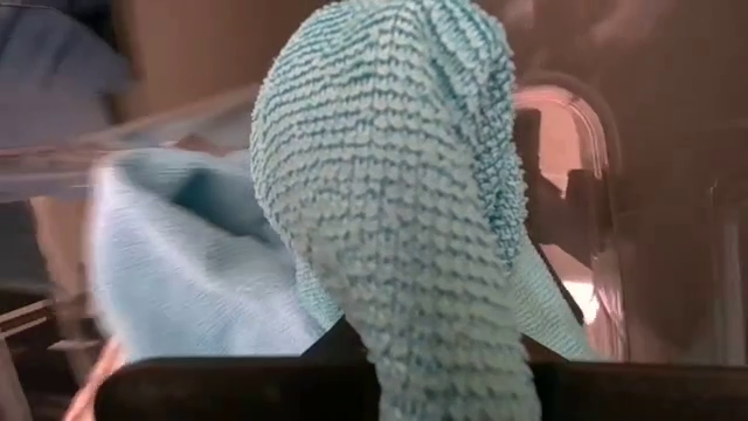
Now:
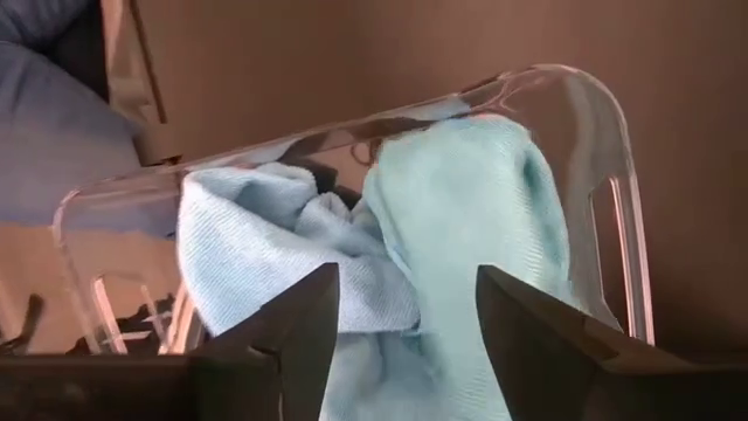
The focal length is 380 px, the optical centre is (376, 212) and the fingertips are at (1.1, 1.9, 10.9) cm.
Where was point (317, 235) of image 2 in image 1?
[283, 249]
